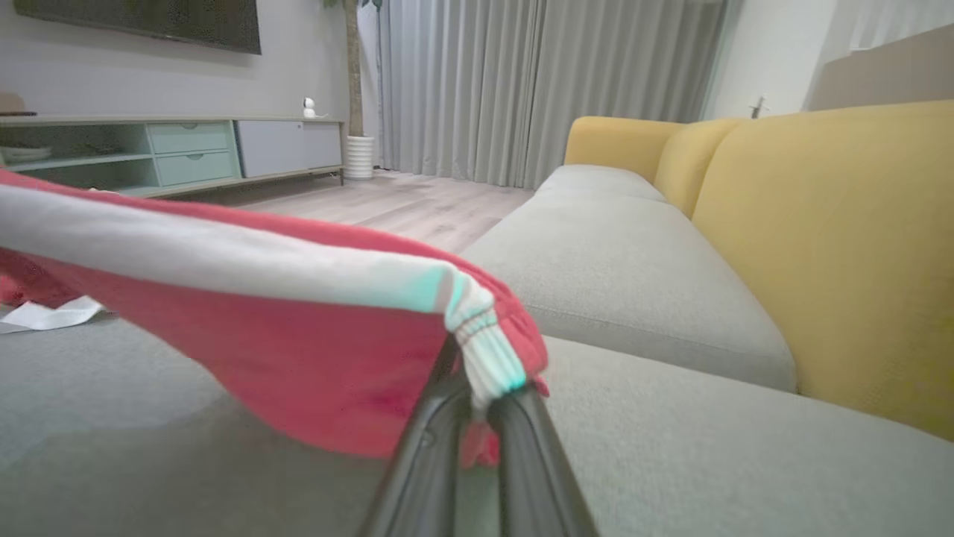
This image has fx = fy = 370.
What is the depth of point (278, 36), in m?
2.501
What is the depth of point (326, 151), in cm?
273.7
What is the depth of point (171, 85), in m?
1.954
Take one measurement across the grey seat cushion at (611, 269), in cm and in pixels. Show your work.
Real span ~ 50.3 cm
Edges: (480, 238), (760, 305)
Apparent span = sqrt((760 - 480)**2 + (305 - 238)**2) = 288 px
